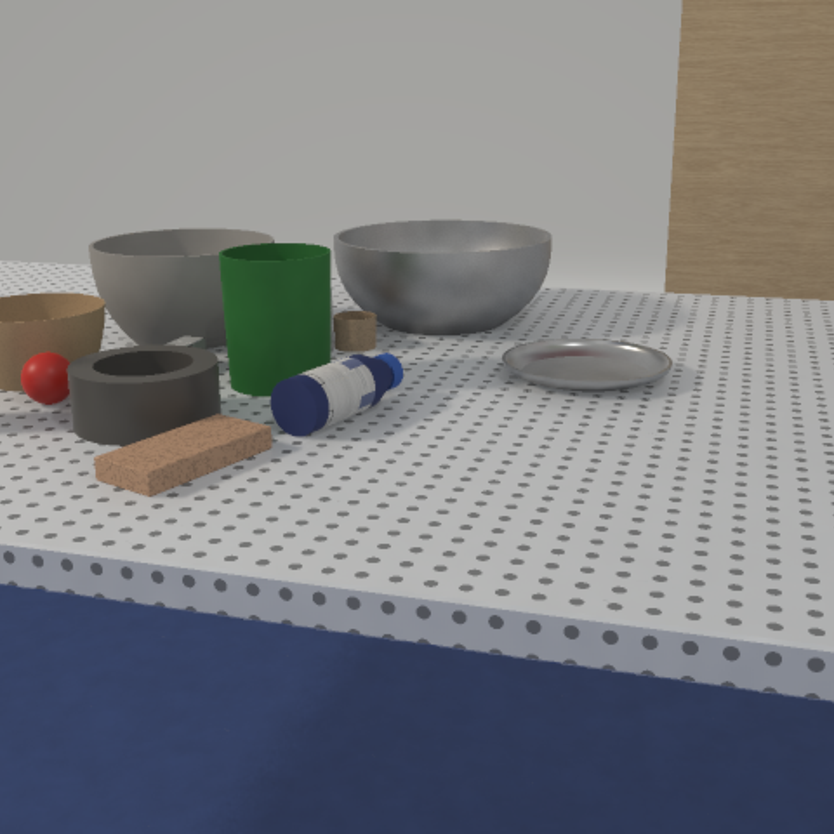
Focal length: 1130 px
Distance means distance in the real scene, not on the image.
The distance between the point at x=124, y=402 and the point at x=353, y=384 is 170mm.
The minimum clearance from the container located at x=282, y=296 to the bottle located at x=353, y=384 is 39mm.
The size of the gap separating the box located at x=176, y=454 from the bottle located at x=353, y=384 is 29mm.
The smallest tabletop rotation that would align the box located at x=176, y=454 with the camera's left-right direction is 54 degrees.
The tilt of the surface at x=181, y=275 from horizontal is 86 degrees.
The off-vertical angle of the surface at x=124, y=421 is 0 degrees.
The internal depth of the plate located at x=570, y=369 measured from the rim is 13mm.
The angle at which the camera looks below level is 18 degrees.
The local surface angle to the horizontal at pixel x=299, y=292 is 88 degrees.
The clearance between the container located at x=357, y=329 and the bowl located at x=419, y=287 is 17mm.
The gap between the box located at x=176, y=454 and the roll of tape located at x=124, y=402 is 13mm.
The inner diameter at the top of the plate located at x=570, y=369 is 141mm.
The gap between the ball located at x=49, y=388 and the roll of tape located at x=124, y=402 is 28mm.
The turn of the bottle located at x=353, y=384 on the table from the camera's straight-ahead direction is 34 degrees.
